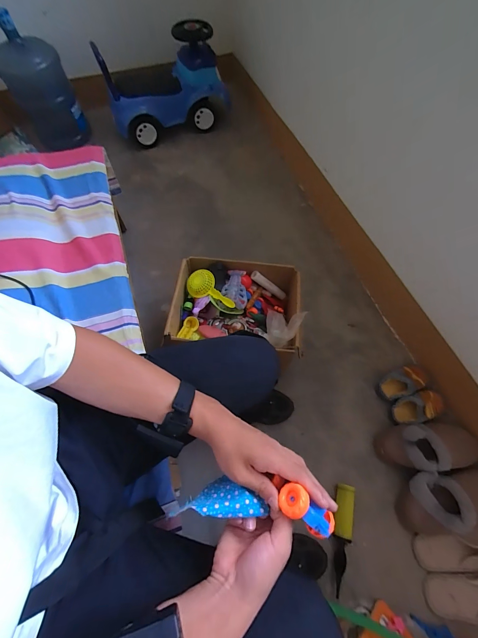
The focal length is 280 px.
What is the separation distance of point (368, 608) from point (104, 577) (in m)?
0.690

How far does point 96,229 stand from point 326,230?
0.868 m

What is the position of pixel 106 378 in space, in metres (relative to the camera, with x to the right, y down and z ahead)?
(-0.161, 0.072, 0.344)

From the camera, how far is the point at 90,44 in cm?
110.9

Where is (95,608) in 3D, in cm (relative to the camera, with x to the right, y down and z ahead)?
(-15.3, 30.9, 30.3)

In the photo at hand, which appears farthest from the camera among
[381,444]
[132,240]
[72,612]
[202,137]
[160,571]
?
[202,137]

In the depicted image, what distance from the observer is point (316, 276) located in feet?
3.709

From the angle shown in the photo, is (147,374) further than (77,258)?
No

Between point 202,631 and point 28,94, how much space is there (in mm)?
1770

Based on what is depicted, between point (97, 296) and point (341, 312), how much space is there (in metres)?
0.800

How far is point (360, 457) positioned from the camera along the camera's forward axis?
2.656 ft

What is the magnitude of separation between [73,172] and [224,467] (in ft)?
3.088

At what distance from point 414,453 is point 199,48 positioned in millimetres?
1701

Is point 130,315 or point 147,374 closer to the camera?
point 147,374

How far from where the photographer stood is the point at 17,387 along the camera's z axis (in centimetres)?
28.9

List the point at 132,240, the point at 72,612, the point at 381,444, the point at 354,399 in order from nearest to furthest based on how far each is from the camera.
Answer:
the point at 72,612, the point at 381,444, the point at 354,399, the point at 132,240

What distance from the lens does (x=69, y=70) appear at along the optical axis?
1.313 m

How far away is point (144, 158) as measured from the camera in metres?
1.377

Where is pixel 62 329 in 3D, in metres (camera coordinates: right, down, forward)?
(-0.208, 0.013, 0.334)

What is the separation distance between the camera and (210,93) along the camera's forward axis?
1.315 metres

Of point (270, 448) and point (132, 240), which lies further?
point (132, 240)

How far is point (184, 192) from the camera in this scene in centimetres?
128.7

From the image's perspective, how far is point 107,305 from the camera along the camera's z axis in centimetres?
67.7
